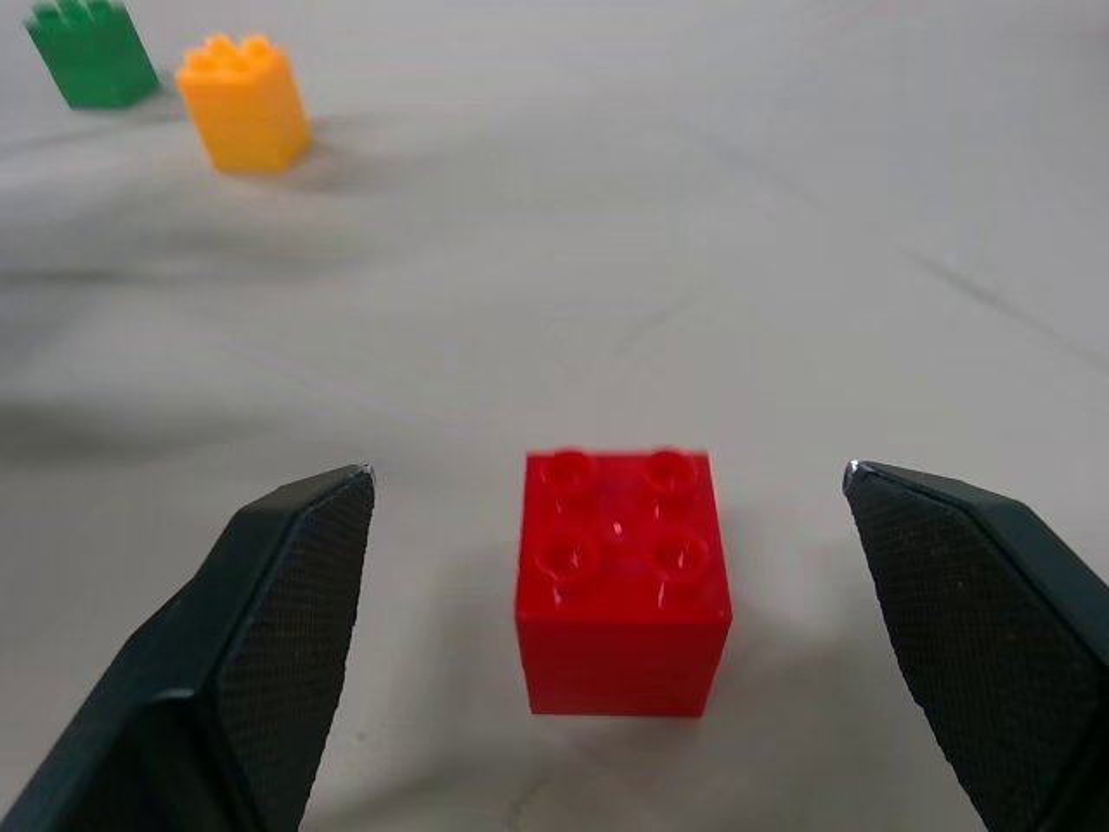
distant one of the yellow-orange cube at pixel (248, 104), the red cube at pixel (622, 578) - the yellow-orange cube
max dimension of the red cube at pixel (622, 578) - 4.5 centimeters
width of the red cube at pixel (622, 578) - 3.0 centimeters
